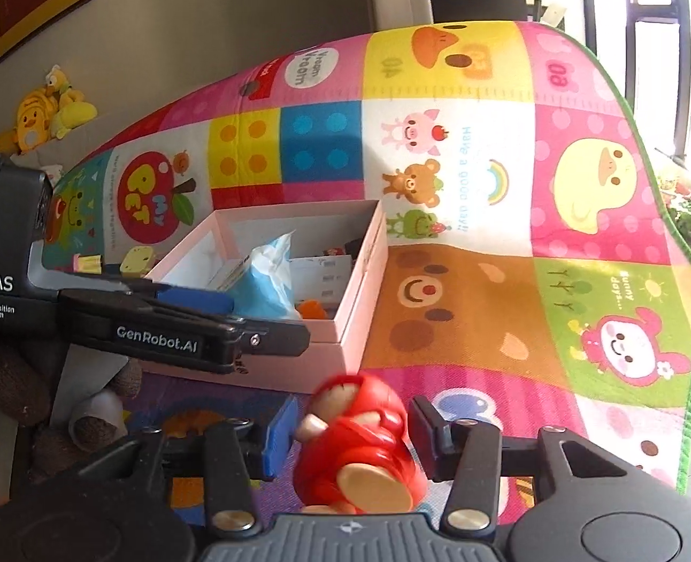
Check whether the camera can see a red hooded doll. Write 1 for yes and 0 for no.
1
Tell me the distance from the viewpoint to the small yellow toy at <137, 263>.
47.0 centimeters
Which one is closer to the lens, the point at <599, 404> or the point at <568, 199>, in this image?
the point at <599, 404>
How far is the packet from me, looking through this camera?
31.8 centimeters
